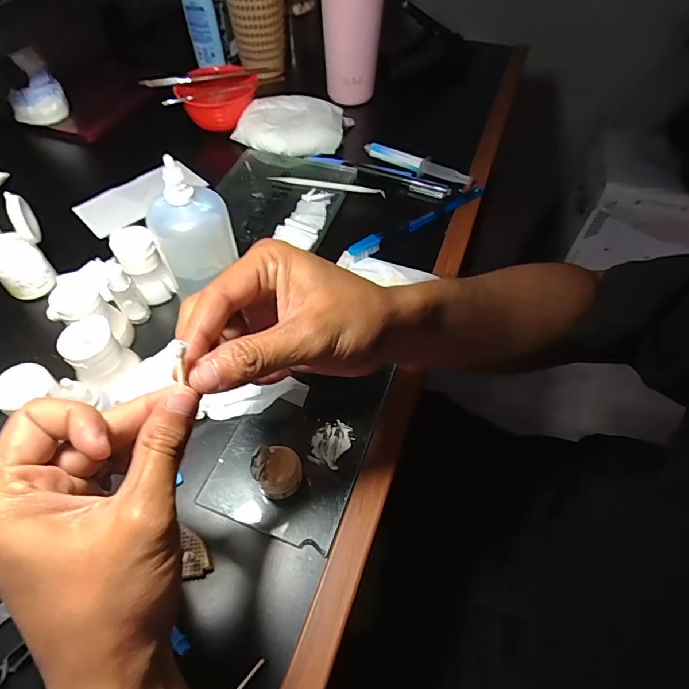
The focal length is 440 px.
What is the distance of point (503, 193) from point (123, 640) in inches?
50.37

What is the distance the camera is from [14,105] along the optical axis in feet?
1.902

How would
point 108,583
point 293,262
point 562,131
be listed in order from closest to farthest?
point 108,583
point 293,262
point 562,131

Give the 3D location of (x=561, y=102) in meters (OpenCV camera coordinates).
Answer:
(0.469, -0.525, 0.972)

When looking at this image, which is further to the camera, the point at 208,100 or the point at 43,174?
the point at 43,174

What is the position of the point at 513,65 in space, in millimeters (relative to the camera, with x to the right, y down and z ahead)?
(314, -520, 834)

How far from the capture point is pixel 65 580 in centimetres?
15.8

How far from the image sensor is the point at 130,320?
1.314ft

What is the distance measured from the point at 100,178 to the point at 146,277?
1.235 feet

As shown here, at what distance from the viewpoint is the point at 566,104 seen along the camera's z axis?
3.216ft

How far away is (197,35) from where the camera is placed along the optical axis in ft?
2.183

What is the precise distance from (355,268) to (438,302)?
0.190 meters

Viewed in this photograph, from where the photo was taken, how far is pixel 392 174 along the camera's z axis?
1.768 feet

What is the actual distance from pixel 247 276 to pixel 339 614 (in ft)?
0.688

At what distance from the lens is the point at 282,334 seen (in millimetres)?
216

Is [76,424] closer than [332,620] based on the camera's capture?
Yes

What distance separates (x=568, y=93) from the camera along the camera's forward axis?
950mm

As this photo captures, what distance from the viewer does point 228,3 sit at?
619mm

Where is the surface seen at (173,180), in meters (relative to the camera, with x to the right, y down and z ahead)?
(-0.119, -0.115, 0.303)

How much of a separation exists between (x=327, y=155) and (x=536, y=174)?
0.822 meters

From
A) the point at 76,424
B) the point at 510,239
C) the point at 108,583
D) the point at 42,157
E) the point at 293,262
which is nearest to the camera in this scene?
the point at 108,583

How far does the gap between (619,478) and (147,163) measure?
2.381 ft

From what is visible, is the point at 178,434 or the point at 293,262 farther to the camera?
the point at 293,262
